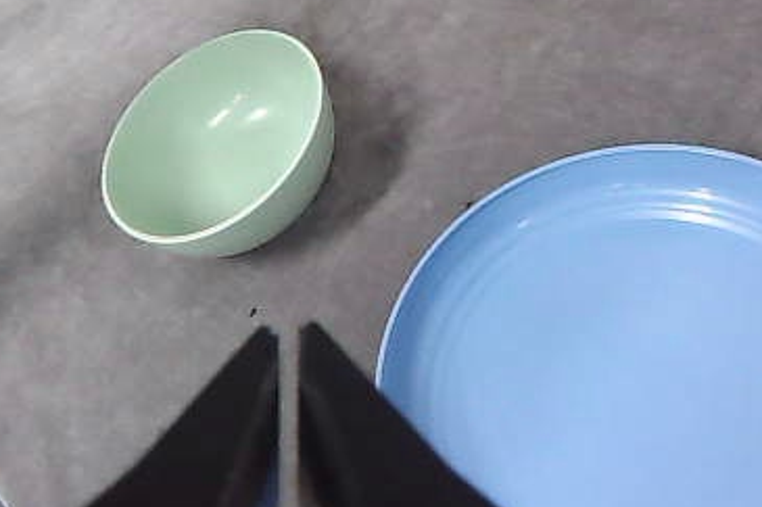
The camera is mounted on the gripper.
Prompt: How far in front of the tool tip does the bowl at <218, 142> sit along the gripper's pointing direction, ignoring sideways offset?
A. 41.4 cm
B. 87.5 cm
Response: A

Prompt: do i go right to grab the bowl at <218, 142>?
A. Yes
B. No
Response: B

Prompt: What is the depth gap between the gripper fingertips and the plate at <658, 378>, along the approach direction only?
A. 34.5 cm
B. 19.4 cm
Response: B

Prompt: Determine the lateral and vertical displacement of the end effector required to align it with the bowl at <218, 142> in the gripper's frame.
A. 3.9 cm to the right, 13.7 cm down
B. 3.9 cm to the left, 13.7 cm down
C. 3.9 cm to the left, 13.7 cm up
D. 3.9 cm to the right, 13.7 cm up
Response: B

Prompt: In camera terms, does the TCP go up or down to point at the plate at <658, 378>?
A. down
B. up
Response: A

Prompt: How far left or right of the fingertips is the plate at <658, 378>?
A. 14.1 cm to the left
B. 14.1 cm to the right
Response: B

